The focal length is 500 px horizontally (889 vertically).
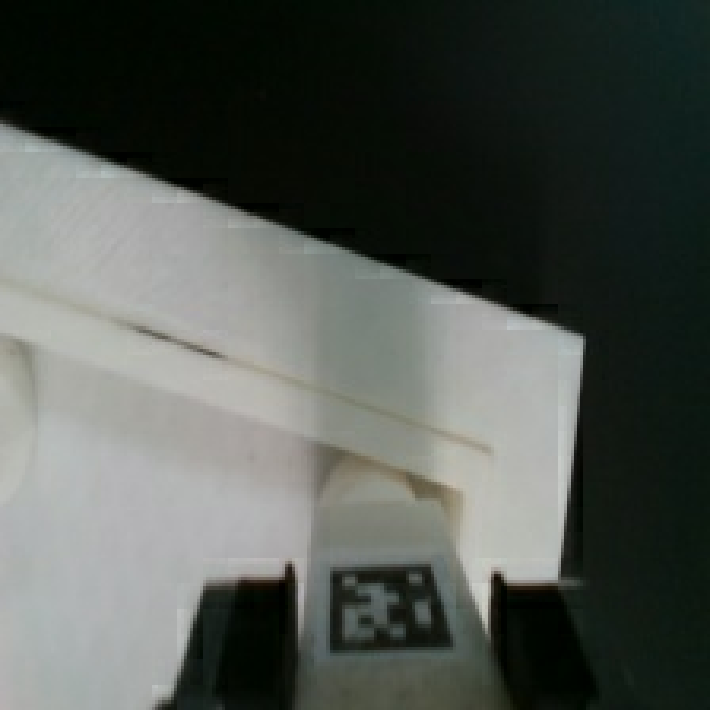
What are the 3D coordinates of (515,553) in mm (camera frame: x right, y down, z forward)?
(40, 29, 129)

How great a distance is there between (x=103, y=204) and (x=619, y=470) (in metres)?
0.155

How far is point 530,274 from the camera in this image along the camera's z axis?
15.5 centimetres

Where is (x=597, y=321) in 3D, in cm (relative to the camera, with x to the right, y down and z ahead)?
(7.4, -0.5, 15.7)

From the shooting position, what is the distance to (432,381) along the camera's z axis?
12.6 centimetres

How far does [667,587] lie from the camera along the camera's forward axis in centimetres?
16.2

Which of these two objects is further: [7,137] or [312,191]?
[312,191]

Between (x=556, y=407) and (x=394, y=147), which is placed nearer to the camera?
(x=556, y=407)

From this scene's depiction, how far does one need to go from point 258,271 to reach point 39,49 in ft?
0.261

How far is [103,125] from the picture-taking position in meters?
0.146

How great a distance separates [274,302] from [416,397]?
3.8 centimetres

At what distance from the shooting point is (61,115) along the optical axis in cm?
14.5

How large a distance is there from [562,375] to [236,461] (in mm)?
93

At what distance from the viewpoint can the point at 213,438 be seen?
0.494 feet

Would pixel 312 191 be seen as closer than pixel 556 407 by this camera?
No

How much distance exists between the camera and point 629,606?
16.1cm

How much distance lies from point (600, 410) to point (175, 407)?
131 millimetres

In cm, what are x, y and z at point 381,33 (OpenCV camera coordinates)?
(0.6, -5.3, 14.9)

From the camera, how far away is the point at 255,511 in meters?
0.152

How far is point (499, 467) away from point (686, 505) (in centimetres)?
7.7

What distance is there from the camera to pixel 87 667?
152 mm
